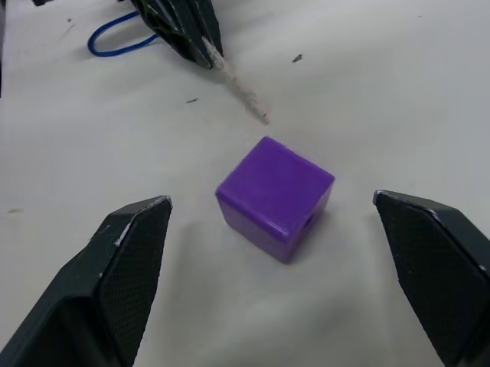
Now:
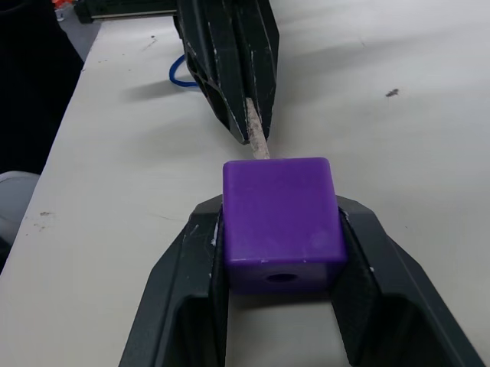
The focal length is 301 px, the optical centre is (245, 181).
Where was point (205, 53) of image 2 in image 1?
moved
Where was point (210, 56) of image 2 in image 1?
moved
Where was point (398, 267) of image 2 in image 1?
on the gripper
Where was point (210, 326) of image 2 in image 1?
on the gripper
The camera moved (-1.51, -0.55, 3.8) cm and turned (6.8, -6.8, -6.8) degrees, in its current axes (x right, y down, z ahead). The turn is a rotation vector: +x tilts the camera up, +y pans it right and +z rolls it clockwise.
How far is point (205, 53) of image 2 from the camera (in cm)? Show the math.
Match in image 1: it moved, so can't triangulate
Depth by eye ≈ 10.1 cm
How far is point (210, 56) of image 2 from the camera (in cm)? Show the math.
Match in image 1: it moved, so can't triangulate
Depth by eye ≈ 10.1 cm
